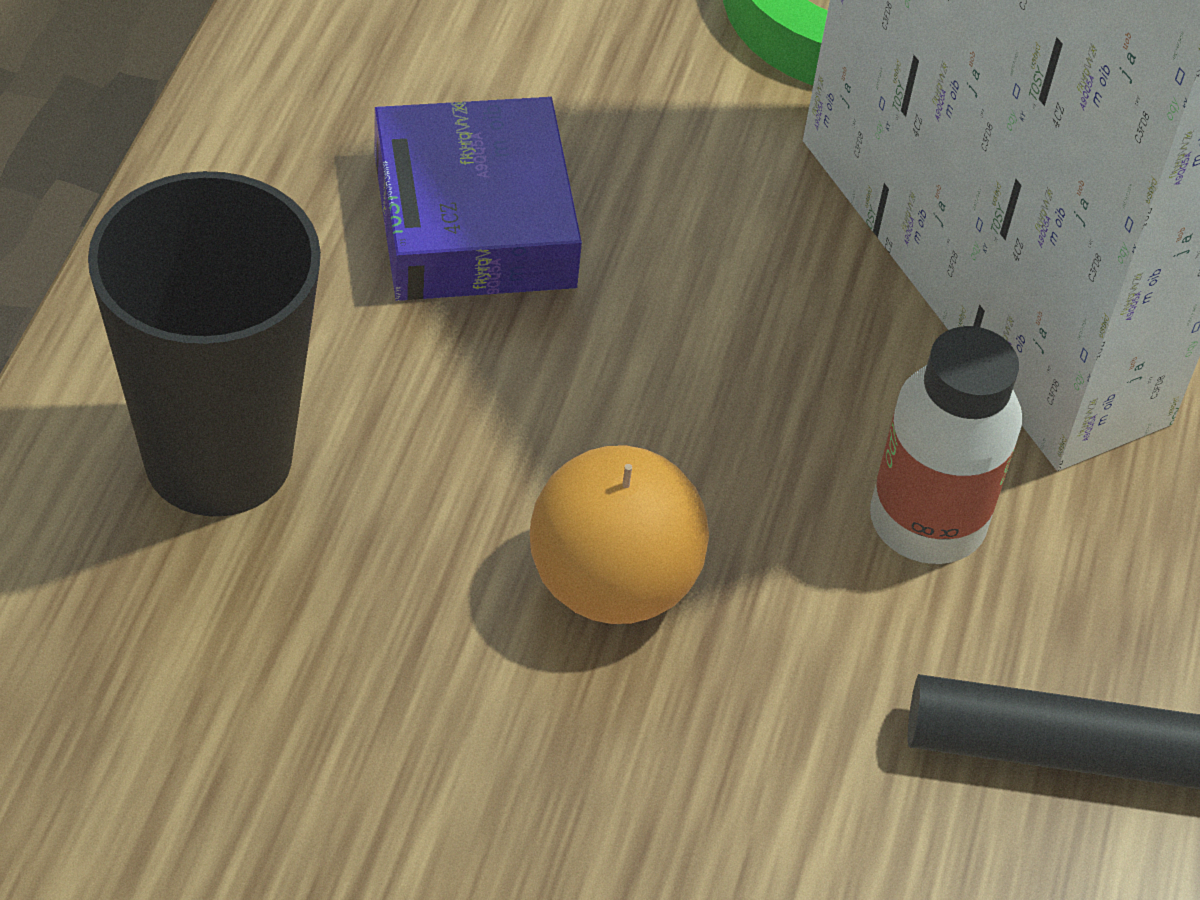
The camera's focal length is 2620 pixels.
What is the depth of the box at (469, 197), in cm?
98.4
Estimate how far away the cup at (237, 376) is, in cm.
94.9
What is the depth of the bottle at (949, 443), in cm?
88.7
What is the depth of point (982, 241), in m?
0.956
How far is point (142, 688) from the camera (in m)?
0.879
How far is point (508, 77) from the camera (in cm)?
106.8
